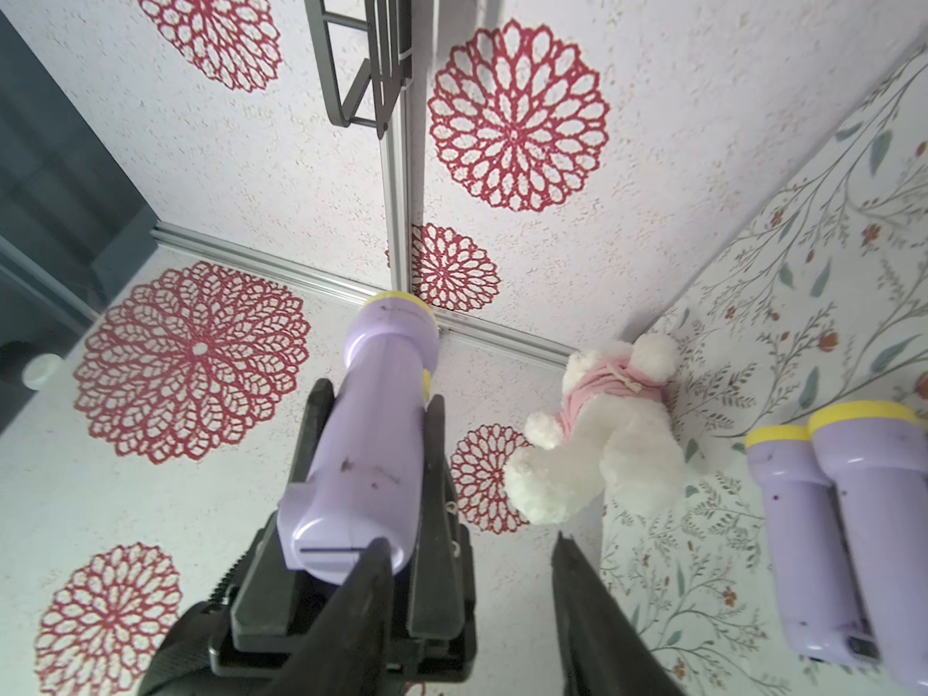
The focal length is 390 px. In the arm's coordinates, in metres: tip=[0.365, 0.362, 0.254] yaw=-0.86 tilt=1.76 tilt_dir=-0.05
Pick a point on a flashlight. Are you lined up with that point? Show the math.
Flashlight: at (366, 434)
Where the gripper would land, going straight down: (474, 563)
Error right in the picture ≈ 0.021 m, ignoring height (the point only appears left of the landing spot because of the viewpoint)
Error up in the picture ≈ 0.016 m
Picture right, in the arm's axes = (cos(yaw), sin(yaw)) = (cos(-0.86), sin(-0.86)) = (0.652, -0.758)
Picture up, in the arm's axes = (-sin(yaw), cos(yaw)) = (0.758, 0.652)
Move = error right · picture right + error up · picture up = 0.021 · (0.652, -0.758) + 0.016 · (0.758, 0.652) = (0.026, -0.005) m
New position = tip + move = (0.365, 0.362) + (0.026, -0.005) = (0.391, 0.357) m
Distance to move = √(0.026² + (-0.005)²) = 0.026 m
Lined up (within 0.02 m)? 0.026 ≥ 0.02, so no
